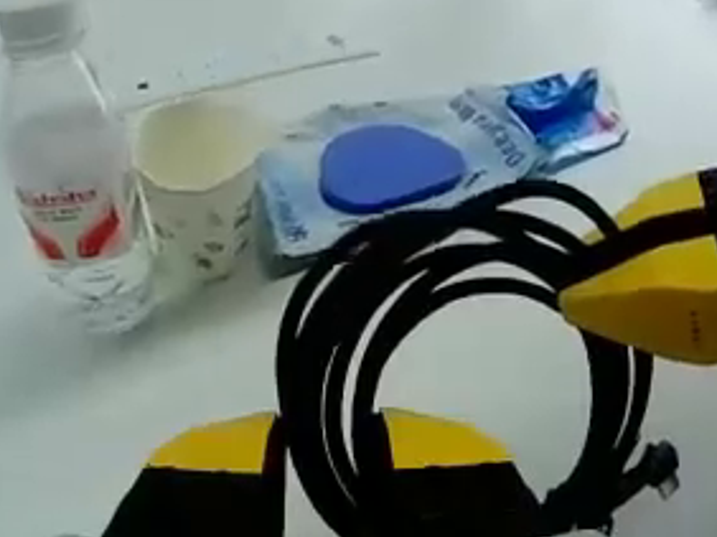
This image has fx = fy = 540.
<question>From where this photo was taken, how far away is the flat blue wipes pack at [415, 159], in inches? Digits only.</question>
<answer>14.6</answer>
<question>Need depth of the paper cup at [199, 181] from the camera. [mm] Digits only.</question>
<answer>240</answer>
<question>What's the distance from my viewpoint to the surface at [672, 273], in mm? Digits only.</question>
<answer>112</answer>
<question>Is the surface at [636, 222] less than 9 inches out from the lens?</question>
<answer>yes</answer>
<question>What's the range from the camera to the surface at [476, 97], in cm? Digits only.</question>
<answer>41.8</answer>
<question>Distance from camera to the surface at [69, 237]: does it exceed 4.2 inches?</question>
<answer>yes</answer>
